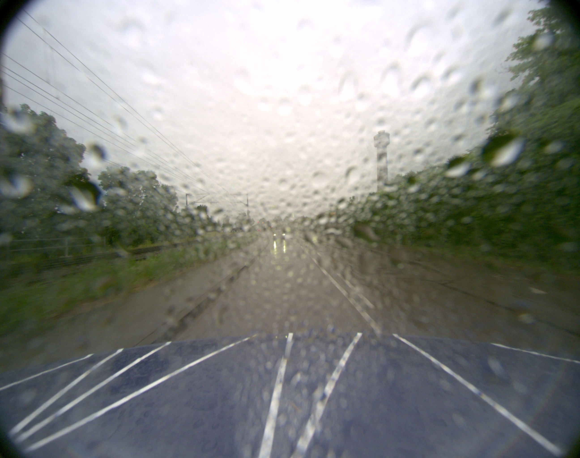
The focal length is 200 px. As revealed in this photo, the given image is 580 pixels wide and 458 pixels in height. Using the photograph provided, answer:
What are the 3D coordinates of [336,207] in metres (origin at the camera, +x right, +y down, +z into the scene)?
(6.70, -3.53, 30.31)

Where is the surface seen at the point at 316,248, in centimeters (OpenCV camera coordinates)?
(201, 136, 1647)

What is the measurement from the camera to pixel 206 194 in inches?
1252

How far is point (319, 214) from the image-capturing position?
140ft

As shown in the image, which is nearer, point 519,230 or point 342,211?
point 519,230

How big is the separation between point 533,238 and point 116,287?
35.2 feet

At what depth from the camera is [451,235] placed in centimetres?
866

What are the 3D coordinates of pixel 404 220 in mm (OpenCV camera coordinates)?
(6773, -663, 12233)

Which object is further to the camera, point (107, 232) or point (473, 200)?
point (107, 232)

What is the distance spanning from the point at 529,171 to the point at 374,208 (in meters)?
10.6

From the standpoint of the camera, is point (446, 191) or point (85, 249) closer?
point (446, 191)

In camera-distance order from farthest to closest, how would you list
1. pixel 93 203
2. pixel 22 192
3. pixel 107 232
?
pixel 107 232, pixel 93 203, pixel 22 192

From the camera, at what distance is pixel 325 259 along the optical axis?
10681 mm

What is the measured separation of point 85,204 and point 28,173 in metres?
2.94

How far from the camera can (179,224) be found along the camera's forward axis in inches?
1583

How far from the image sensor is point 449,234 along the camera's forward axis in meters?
8.74

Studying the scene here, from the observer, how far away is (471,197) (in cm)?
773

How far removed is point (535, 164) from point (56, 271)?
52.2 feet

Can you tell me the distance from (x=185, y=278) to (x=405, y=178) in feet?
106

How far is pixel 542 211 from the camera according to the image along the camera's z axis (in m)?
5.42

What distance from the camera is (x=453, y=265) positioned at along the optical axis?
8.39m

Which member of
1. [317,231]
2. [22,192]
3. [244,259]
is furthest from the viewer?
[317,231]

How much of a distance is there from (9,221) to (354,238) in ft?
82.8
